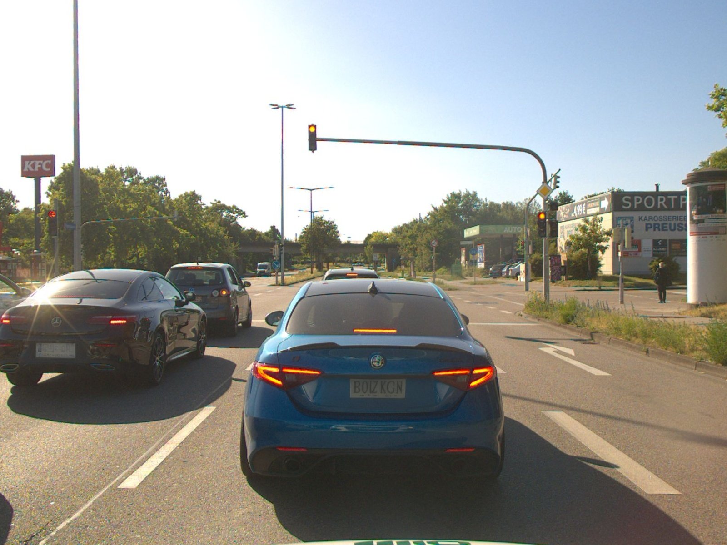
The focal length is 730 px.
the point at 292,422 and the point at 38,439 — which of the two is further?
the point at 38,439

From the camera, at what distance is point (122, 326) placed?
8.54 m

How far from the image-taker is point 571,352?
13.9m

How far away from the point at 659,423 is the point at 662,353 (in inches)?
247

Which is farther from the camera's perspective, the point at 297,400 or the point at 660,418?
the point at 660,418

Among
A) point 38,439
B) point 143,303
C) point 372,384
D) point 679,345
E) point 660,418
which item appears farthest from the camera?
point 679,345

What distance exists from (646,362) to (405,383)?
30.7ft

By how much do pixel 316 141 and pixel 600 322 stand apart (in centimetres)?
1114

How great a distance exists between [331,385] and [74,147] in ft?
77.3

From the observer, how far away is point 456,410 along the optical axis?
4.60m

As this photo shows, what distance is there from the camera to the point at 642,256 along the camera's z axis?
55.3m

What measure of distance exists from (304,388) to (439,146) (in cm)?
2092

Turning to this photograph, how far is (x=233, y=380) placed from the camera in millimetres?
9916

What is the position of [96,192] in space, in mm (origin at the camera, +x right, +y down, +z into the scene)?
(-25757, -7345, 71057)

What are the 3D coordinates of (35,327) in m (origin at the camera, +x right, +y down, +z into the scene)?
(-3.75, 0.60, 8.46)

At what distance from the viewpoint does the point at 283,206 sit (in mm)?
61511

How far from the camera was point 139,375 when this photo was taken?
29.4 feet

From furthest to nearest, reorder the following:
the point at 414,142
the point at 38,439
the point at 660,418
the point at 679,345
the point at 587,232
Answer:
the point at 587,232 > the point at 414,142 > the point at 679,345 > the point at 660,418 > the point at 38,439

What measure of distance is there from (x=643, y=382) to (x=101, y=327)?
7.27 metres

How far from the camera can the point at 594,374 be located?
1092 centimetres

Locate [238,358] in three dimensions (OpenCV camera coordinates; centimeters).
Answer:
(-212, 138, 1243)

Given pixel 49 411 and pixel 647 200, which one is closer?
pixel 49 411

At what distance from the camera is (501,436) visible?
4.61m
